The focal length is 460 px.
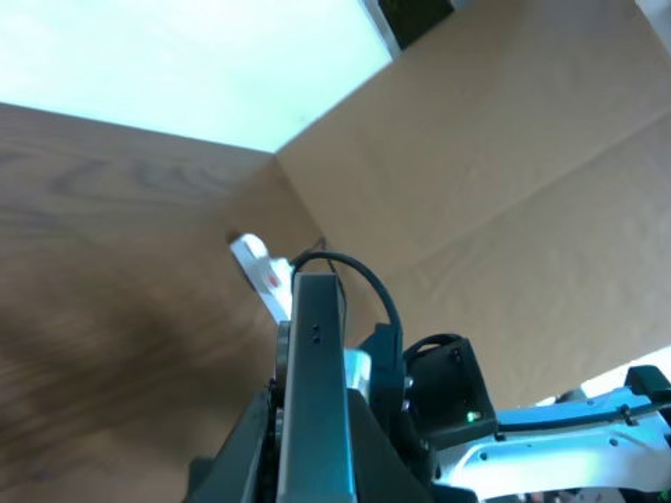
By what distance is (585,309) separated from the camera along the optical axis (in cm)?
95.5

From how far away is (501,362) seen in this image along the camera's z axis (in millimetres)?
1026

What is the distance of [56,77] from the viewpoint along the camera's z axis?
0.483 metres

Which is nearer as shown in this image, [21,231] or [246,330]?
[21,231]

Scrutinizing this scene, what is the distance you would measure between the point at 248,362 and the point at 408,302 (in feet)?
1.877

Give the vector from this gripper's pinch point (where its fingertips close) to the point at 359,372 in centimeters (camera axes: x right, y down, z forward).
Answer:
(1.5, 2.1, 11.0)

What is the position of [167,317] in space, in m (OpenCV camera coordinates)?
(-0.189, 0.074, 0.502)

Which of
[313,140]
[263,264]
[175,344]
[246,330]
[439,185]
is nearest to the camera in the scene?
[175,344]

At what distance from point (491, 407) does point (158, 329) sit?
1.135ft

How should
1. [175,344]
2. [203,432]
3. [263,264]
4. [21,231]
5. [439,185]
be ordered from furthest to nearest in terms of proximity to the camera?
[439,185]
[263,264]
[175,344]
[203,432]
[21,231]

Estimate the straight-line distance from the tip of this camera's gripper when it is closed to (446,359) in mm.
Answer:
225

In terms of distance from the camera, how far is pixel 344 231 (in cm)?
111.0

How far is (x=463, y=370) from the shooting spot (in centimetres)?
29.5

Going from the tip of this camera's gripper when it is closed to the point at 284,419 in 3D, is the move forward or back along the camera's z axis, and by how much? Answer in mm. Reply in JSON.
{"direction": "back", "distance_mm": 19}

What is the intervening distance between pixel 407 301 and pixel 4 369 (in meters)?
0.863

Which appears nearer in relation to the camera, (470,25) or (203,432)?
(203,432)

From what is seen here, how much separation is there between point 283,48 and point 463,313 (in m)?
0.680

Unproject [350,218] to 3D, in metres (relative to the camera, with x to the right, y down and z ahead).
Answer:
(0.034, -0.079, 1.099)

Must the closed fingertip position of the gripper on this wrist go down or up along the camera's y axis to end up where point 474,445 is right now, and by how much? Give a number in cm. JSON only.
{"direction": "down", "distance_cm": 9.7}

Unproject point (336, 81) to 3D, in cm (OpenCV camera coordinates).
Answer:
(0.1, -35.8, 95.6)

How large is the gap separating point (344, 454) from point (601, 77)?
103.2cm

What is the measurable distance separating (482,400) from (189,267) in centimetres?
41.8

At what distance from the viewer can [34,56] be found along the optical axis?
439mm

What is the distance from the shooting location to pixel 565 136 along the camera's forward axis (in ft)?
3.028

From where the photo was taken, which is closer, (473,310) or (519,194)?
(519,194)

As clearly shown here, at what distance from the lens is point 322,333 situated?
0.094 m

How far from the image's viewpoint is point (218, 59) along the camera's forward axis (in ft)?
2.077
